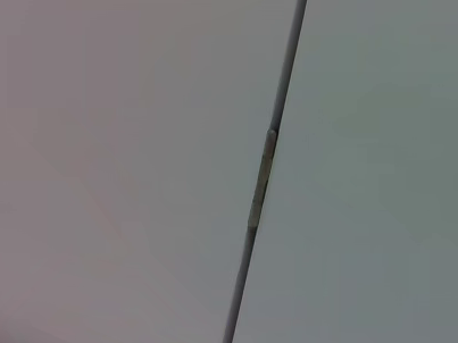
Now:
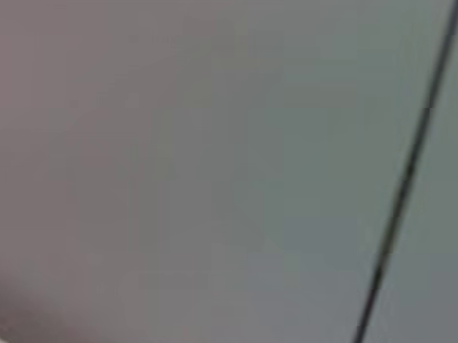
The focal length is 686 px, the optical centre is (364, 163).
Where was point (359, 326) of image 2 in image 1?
[240, 286]
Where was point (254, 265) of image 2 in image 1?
[132, 234]
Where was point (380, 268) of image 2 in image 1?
[256, 226]
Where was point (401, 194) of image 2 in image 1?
[271, 150]
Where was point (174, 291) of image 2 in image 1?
[55, 268]
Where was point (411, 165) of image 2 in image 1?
[279, 120]
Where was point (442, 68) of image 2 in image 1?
[300, 21]
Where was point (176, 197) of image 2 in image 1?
[50, 170]
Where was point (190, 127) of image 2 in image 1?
[59, 98]
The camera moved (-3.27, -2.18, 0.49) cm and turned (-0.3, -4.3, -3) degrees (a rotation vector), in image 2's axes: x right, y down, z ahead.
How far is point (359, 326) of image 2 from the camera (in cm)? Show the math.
In image 1: (240, 286)
Lens distortion: small
With the camera's turn undone = (240, 286) rotated by (0.3, 4.3, 3) degrees = (287, 276)
Disparity in x = 287 − 359 = -72 px
Pixels from centre = 287 − 364 = -77 px
Depth = (focal length × move right − pixels from centre × move ahead) ÷ disparity = (686 × (-3.27) − (-77) × 0.49) ÷ (-72) = (-2243.22 − (-37.73)) ÷ (-72) = -2205.49 ÷ (-72) = 30.6 cm
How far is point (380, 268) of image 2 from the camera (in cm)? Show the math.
In image 1: (256, 226)
Lens distortion: small
With the camera's turn undone = (256, 226) rotated by (0.3, 4.3, 3) degrees = (305, 217)
Disparity in x = 305 − 380 = -75 px
Pixels from centre = 305 − 364 = -59 px
Depth = (focal length × move right − pixels from centre × move ahead) ÷ disparity = (686 × (-3.27) − (-59) × 0.49) ÷ (-75) = (-2243.22 − (-28.91)) ÷ (-75) = -2214.31 ÷ (-75) = 29.5 cm
